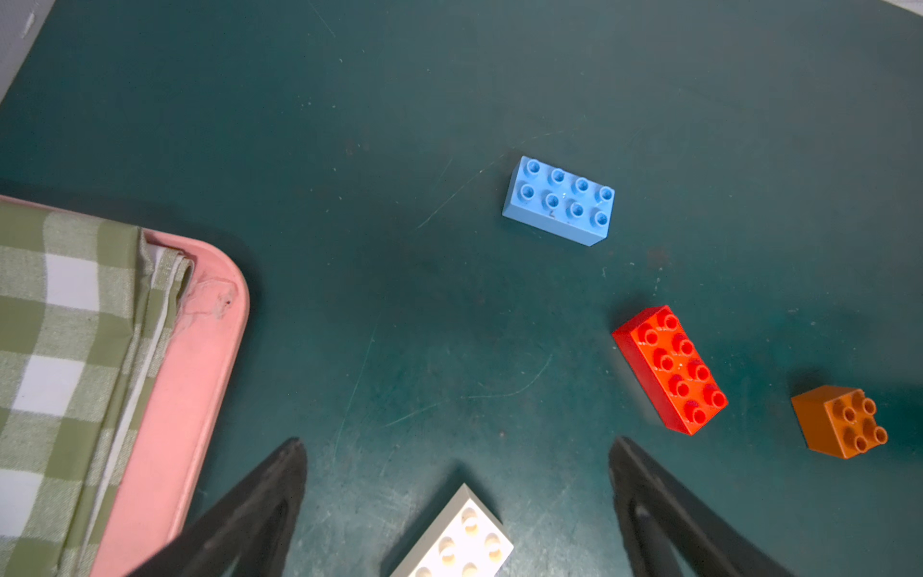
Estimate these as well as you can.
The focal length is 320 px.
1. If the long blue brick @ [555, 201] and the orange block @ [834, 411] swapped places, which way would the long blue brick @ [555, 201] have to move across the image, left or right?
Right.
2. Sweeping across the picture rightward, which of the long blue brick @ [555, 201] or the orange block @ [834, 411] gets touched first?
The long blue brick.
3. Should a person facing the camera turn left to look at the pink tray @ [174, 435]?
No.
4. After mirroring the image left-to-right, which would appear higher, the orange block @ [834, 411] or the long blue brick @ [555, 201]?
The long blue brick.
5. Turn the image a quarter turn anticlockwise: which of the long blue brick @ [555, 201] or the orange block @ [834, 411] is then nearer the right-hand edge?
The orange block.
